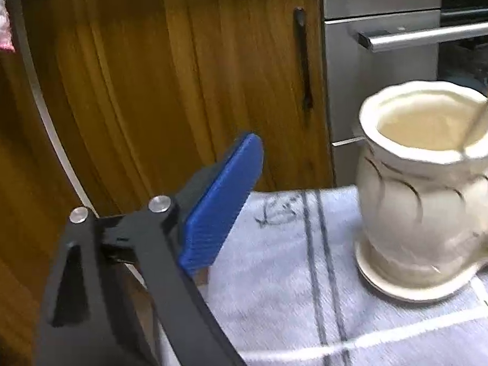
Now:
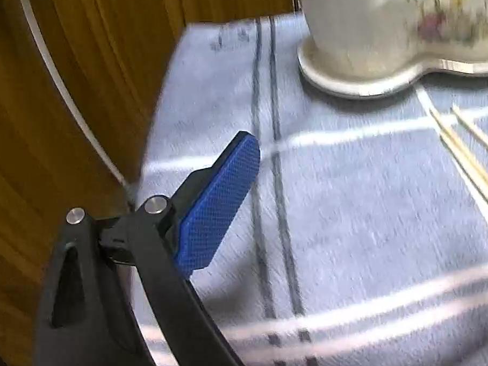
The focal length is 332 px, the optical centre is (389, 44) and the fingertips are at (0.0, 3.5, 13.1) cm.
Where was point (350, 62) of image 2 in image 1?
[413, 274]
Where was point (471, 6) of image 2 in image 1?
out of view
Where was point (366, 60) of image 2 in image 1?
[429, 274]
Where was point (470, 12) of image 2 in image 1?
out of view
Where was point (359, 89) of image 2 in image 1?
[420, 294]
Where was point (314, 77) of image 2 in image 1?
[375, 282]
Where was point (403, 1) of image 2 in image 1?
[471, 238]
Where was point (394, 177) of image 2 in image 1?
[454, 364]
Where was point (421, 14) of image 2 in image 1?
[484, 236]
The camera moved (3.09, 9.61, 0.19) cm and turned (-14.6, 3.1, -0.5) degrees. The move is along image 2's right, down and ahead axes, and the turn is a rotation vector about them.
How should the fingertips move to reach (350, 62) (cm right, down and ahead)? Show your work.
In image 1: (413, 274)
Lens distortion: too large to triangulate
Estimated depth ≈ 22.3 cm
Right of the camera = (x - centre x) * depth / focal length = (350 - 389) * 22.3 / 332 = -2.6 cm
Down from the camera = (y - centre y) * depth / focal length = (62 - 44) * 22.3 / 332 = 1.2 cm
From the fingertips = (right, down, depth) - fingertips = (-2.6, 1.2, 22.3) - (0.0, 3.5, 13.1) = (-2.6, -2.3, 9.2) cm
Is that point where the fingertips would close? no
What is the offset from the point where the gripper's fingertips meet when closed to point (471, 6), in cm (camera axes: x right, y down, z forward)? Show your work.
In image 1: out of view, so can't triangulate
Estimated depth ≈ 21.9 cm
Right of the camera ≈ 5.6 cm
Down from the camera ≈ -2.6 cm
From the fingertips = (right, down, depth) - fingertips = (5.6, -2.6, 21.9) - (0.0, 3.5, 13.1) = (5.6, -6.1, 8.8) cm
Is that point where the fingertips would close? no
